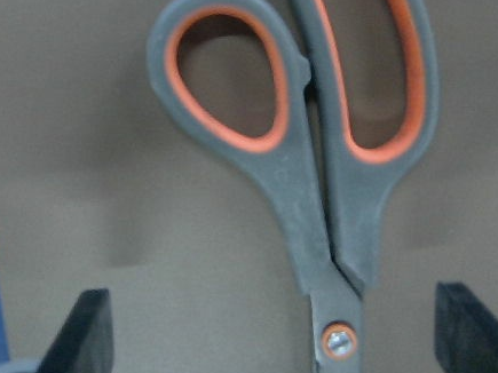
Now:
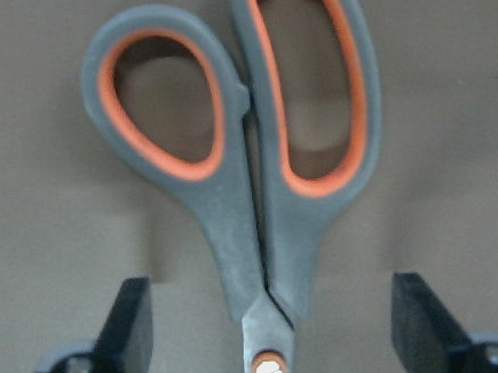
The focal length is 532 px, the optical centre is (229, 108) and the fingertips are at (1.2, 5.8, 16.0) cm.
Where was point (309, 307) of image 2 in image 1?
[376, 275]
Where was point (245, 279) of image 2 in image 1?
[312, 249]
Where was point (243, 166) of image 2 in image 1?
[306, 136]
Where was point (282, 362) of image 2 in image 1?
[351, 333]
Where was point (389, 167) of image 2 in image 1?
[446, 132]
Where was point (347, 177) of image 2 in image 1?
[408, 142]
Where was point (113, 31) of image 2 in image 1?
[179, 9]
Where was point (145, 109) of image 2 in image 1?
[208, 86]
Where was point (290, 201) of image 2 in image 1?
[354, 169]
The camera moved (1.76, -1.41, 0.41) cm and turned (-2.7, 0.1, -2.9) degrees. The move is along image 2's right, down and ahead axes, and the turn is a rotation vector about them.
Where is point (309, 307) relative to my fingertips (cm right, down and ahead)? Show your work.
Match in image 1: (376, 275)
Lens distortion: small
Without the rotation = (376, 275) rotated by (2.7, -0.1, 2.9) degrees = (365, 255)
Disparity in x = 365 - 309 = 56 px
Pixels from centre = 365 - 229 = 136 px
Depth = (focal length * move right - pixels from centre * move ahead) / disparity = (532 * 1.76 - 136 * 0.41) / 56 = (936.32 - 55.76) / 56 = 880.56 / 56 = 15.7 cm
Right of the camera = (x - centre x) * depth / focal length = (309 - 229) * 15.7 / 532 = 2.4 cm
Down from the camera = (y - centre y) * depth / focal length = (307 - 108) * 15.7 / 532 = 5.9 cm
From the fingertips = (right, down, depth) - fingertips = (2.4, 5.9, 15.7) - (1.2, 5.8, 16.0) = (1.2, 0.1, -0.3) cm
Between the fingers? yes
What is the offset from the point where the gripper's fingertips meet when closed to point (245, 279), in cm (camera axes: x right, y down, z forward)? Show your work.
Match in image 1: (312, 249)
Lens distortion: small
Without the rotation = (312, 249) rotated by (2.7, -0.1, 2.9) degrees = (304, 226)
Disparity in x = 304 - 245 = 59 px
Pixels from centre = 304 - 229 = 75 px
Depth = (focal length * move right - pixels from centre * move ahead) / disparity = (532 * 1.76 - 75 * 0.41) / 59 = (936.32 - 30.75) / 59 = 905.57 / 59 = 15.3 cm
Right of the camera = (x - centre x) * depth / focal length = (245 - 229) * 15.3 / 532 = 0.5 cm
Down from the camera = (y - centre y) * depth / focal length = (279 - 108) * 15.3 / 532 = 4.9 cm
From the fingertips = (right, down, depth) - fingertips = (0.5, 4.9, 15.3) - (1.2, 5.8, 16.0) = (-0.7, -0.9, -0.7) cm
Between the fingers? yes
